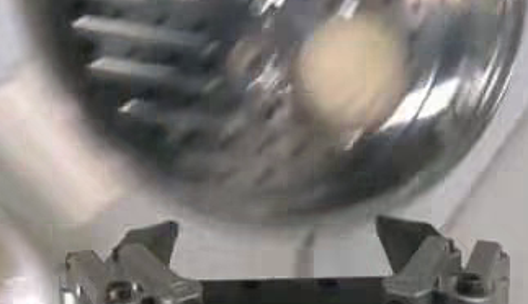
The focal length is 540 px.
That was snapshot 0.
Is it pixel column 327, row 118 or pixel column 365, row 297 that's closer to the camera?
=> pixel column 365, row 297
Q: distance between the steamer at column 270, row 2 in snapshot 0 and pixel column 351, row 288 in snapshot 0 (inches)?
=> 9.2
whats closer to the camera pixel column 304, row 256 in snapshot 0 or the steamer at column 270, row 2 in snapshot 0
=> steamer at column 270, row 2 in snapshot 0
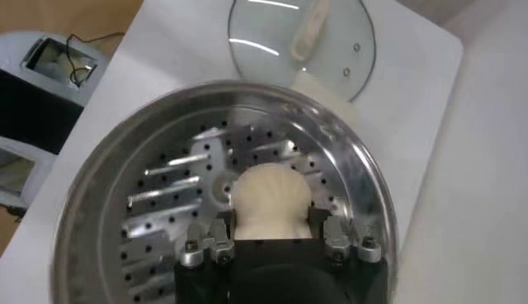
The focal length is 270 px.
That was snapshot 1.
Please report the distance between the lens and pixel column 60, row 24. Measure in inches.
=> 43.7
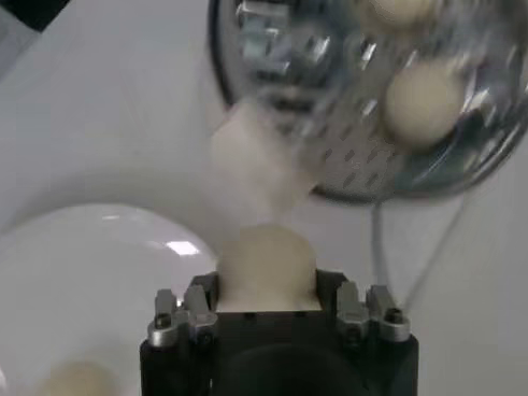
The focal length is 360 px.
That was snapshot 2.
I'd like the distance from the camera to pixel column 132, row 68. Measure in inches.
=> 16.9
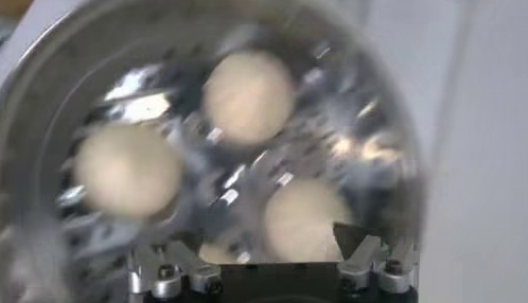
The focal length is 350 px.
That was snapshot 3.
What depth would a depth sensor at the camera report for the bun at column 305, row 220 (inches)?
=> 10.7
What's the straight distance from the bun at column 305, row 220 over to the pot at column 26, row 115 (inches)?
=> 8.1
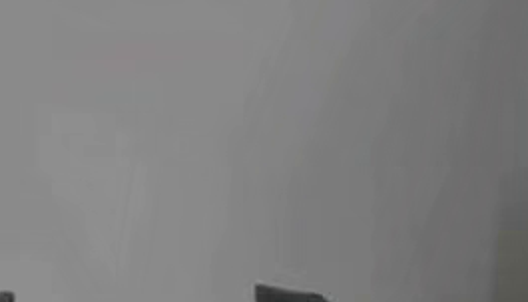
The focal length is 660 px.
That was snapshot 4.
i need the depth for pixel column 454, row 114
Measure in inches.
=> 25.1
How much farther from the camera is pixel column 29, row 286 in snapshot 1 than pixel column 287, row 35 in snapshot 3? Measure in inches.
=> 3.2
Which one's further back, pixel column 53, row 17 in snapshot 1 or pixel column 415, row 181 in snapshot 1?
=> pixel column 53, row 17 in snapshot 1
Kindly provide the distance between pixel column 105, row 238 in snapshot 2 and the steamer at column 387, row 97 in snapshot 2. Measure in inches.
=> 13.4
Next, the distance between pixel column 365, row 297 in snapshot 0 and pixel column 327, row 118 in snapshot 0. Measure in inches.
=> 8.2
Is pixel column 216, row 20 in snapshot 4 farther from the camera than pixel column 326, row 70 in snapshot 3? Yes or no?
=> yes
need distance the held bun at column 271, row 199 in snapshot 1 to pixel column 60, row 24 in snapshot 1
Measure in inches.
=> 53.1
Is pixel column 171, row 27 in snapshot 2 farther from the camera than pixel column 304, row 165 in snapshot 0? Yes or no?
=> yes
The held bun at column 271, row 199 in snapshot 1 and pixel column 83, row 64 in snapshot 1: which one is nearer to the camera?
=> held bun at column 271, row 199 in snapshot 1
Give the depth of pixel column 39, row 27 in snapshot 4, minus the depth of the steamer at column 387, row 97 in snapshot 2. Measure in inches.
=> 6.6
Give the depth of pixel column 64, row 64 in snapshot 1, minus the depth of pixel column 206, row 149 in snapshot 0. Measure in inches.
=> 25.4
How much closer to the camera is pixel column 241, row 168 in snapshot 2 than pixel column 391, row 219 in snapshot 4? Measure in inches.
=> 14.2
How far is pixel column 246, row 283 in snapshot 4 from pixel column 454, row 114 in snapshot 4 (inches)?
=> 9.4
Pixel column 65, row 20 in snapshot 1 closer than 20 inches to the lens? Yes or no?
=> no
